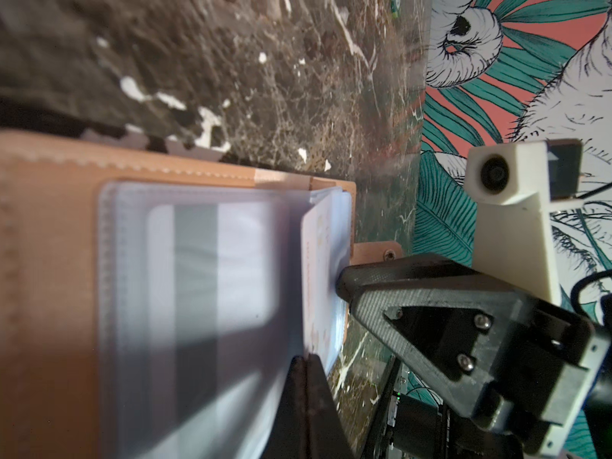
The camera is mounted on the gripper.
1. How far is point <572, 254> beyond point <473, 169> as seen from the camera?
roughly 33.9cm
2. camera-to-point <570, 122> minus camera-to-point <521, 342>?
roughly 35.7cm
3. Camera distance of point <207, 124>?
roughly 7.2cm
4. Would you say point <521, 55> sits under 110cm away from the camera?
yes
